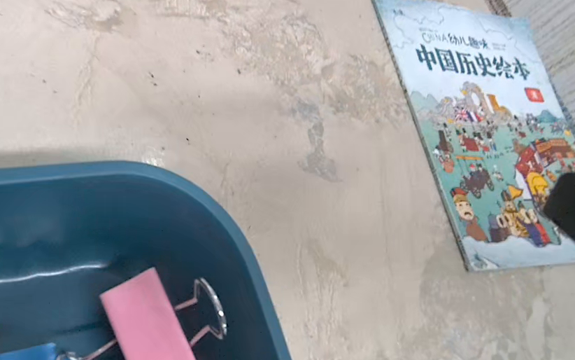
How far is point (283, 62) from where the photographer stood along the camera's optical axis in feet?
1.08

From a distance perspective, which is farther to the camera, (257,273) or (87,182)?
(257,273)

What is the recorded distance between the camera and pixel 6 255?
15.7 cm

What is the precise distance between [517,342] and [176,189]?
279 millimetres

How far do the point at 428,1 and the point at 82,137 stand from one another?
349 millimetres

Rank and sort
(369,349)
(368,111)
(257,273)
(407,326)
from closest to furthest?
(257,273) → (369,349) → (407,326) → (368,111)

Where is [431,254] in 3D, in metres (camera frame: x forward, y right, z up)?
(0.330, 0.090, -0.047)

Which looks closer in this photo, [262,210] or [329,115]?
[262,210]

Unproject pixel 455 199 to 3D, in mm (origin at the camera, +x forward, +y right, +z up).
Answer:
(366, 115, -15)

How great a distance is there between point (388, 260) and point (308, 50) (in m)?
0.15

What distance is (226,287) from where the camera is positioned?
0.565 ft

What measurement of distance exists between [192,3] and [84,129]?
4.76 inches

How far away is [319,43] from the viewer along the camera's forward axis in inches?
14.11

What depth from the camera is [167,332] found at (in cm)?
17.1

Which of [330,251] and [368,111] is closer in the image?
[330,251]

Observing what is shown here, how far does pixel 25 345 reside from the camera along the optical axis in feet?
0.53

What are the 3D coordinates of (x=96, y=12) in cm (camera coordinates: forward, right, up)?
(25.7, -10.9, 8.8)

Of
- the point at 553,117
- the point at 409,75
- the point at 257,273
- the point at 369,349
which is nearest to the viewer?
the point at 257,273

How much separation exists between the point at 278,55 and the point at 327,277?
0.474 feet

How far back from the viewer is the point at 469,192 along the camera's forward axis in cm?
37.8

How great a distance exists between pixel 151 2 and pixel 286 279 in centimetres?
17.4

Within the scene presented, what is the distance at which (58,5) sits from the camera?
0.800 feet

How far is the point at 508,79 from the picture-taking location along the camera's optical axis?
474mm
